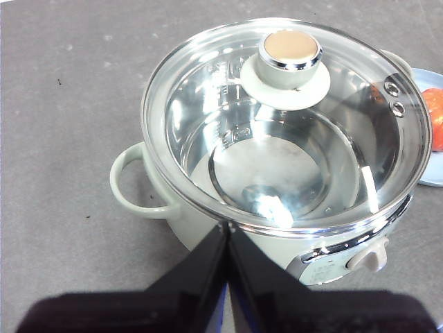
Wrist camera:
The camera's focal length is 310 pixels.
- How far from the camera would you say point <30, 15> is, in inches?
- 23.1 inches
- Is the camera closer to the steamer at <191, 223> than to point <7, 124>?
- yep
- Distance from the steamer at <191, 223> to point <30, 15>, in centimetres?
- 58.1 centimetres
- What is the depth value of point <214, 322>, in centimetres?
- 9.9 centimetres
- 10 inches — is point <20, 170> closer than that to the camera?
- nope
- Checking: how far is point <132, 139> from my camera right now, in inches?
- 16.7 inches
